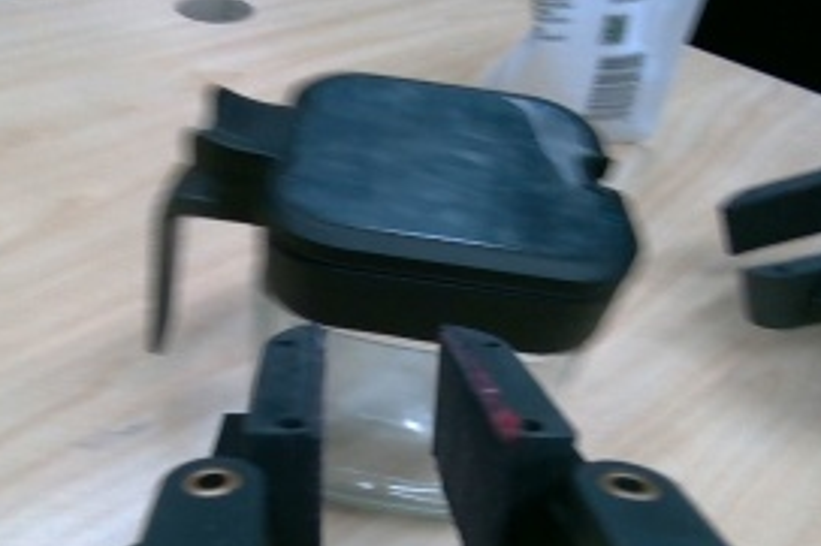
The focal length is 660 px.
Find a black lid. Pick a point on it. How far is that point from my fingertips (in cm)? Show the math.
Where the fingertips would meet: pixel (373, 388), depth: about 11.4 cm
Black lid: pixel (427, 197), depth: about 13.3 cm
Ahead = object depth - fingertip depth = 13.3 - 11.4 = 1.9 cm
Right of the fingertips: about 1.3 cm
Down from the fingertips: about -3.7 cm
Distance = sqrt(ahead^2 + right^2 + down^2) = sqrt(1.9^2 + 1.3^2 + (-3.7)^2) = 4.4 cm
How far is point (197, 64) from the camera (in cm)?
36.3
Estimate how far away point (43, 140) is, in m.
0.29
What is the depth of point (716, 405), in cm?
21.4
